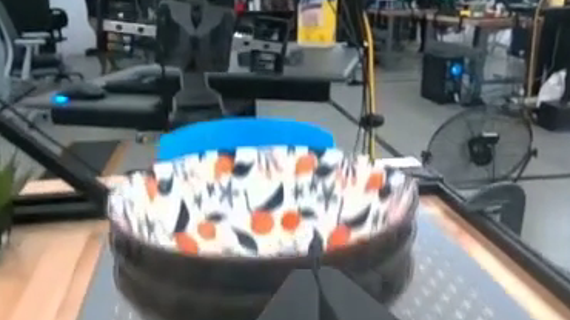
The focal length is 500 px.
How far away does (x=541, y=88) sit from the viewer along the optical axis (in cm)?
459.6

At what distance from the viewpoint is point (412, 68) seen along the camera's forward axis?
253.65 inches

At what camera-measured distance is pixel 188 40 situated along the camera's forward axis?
46.4 centimetres

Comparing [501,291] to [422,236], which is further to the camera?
[422,236]

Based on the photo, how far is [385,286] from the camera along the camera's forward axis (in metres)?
0.155

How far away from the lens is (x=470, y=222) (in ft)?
2.291

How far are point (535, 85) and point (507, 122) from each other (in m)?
2.285

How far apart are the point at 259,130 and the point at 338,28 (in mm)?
1114

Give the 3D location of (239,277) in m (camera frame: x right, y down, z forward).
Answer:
(-0.013, 0.033, 0.139)

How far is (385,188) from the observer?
0.635ft

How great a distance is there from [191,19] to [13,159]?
0.352 metres

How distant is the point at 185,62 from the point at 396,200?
334 millimetres

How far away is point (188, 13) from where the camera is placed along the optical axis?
47.7 cm

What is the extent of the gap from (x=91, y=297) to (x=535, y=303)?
1.481 feet

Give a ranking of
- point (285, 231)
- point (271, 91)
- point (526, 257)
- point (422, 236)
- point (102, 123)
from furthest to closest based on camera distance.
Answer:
point (102, 123) → point (271, 91) → point (526, 257) → point (422, 236) → point (285, 231)

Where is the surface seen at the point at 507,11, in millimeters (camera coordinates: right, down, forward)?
(2099, -1393, 4914)

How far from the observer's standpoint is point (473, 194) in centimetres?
71.7

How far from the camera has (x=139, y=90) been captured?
4.079ft

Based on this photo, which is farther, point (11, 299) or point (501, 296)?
point (11, 299)

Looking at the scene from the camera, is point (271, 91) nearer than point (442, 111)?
Yes

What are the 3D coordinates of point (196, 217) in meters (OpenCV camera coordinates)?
(-0.030, 0.019, 0.166)

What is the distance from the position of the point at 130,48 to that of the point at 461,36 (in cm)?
589.9

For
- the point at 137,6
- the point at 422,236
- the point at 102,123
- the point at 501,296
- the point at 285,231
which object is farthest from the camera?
the point at 102,123
